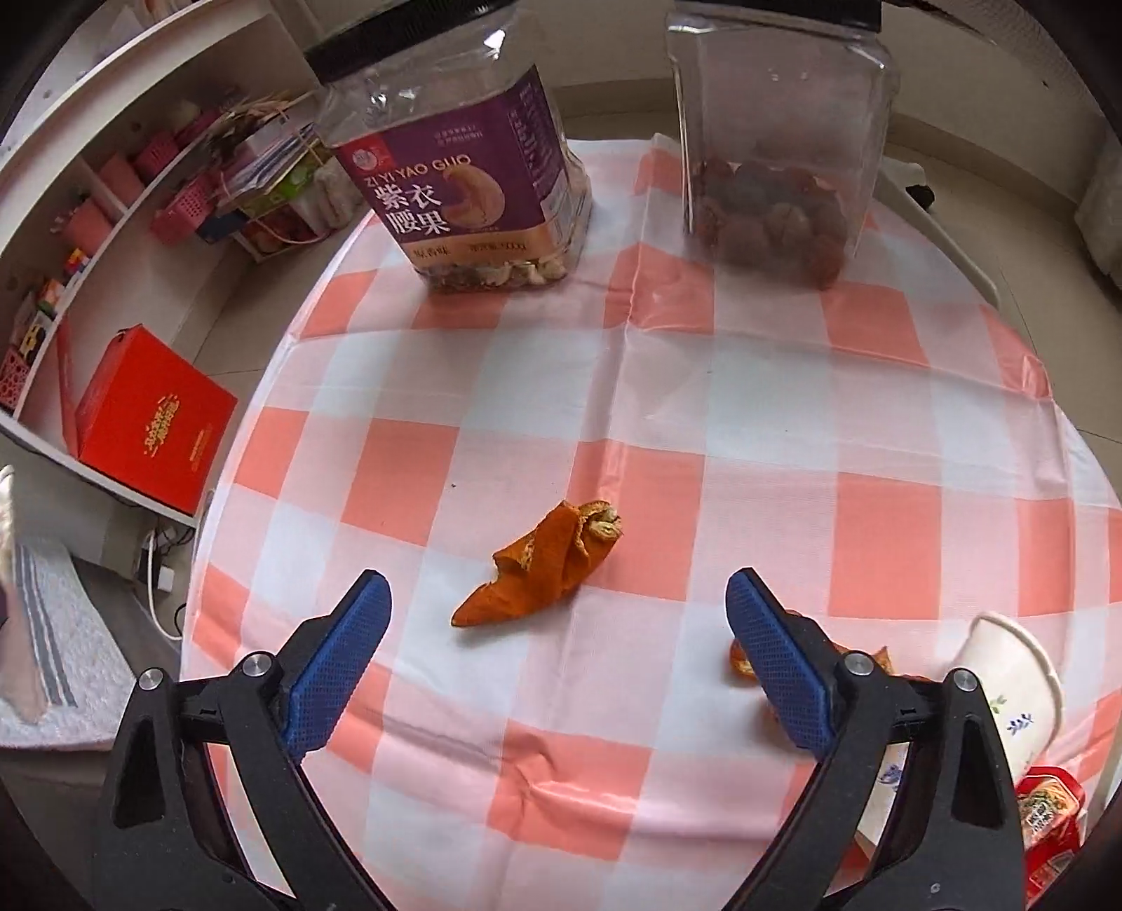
Q1. Need to know the nearer one: the tablecloth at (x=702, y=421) or the orange peel.
1) the tablecloth
2) the orange peel
A1. 2

Q2. What would you say the width of the orange peel is?
A2. 2.7 cm.

Q3. Range to the purple-labelled nut jar?
1) 25.8 cm
2) 14.2 cm
3) 7.8 cm
4) 46.9 cm
A3. 2

